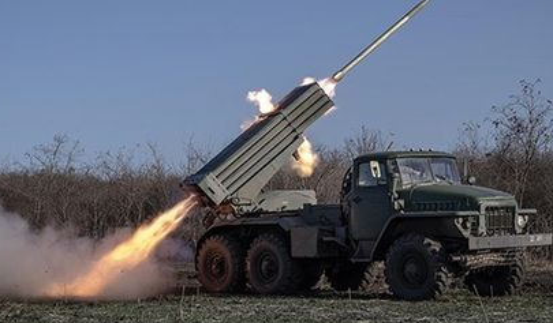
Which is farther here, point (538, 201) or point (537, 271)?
point (538, 201)

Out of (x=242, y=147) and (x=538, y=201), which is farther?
(x=538, y=201)

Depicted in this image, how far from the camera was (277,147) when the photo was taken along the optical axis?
20.6 meters

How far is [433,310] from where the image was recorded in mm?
15993

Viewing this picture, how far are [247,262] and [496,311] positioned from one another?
6.33 m

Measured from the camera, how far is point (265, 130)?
20336 mm

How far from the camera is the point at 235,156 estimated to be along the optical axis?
2037 cm

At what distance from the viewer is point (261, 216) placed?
69.6 feet

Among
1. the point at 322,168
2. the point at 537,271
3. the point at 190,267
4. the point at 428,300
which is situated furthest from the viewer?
the point at 322,168

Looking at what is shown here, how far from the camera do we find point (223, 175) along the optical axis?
20.4 metres

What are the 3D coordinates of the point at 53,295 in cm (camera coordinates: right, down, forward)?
(-434, 261, 2022)

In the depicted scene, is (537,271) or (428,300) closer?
(428,300)

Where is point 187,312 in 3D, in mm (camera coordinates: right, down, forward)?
(-1366, 2329, 16008)

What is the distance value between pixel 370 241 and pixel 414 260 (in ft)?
4.69

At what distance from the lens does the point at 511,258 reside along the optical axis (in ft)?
60.4

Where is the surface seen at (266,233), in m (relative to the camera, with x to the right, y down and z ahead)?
(-0.19, 1.44, 20.68)

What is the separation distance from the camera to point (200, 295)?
2064cm

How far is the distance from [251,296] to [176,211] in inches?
101

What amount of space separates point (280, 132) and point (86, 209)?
15.4 meters

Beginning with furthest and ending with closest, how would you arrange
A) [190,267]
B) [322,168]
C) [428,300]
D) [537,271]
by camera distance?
[322,168] → [190,267] → [537,271] → [428,300]

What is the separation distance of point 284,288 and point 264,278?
24.9 inches

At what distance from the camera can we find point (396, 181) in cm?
1896

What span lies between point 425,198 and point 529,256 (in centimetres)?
865
